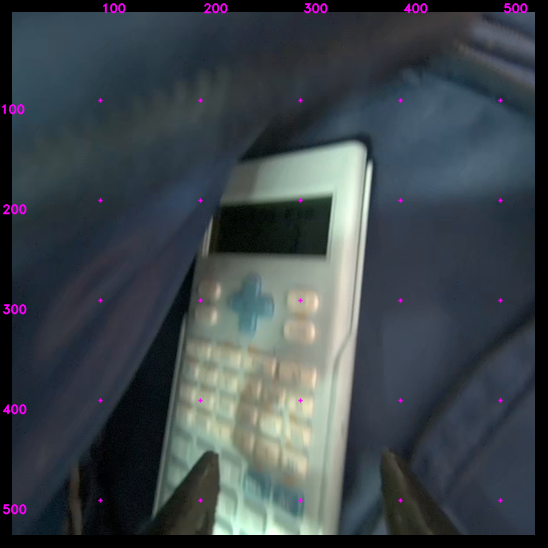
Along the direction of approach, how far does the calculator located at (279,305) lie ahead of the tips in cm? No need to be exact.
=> Approximately 3 cm
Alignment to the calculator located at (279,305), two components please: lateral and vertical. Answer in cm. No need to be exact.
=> Left 0 cm / up 3 cm
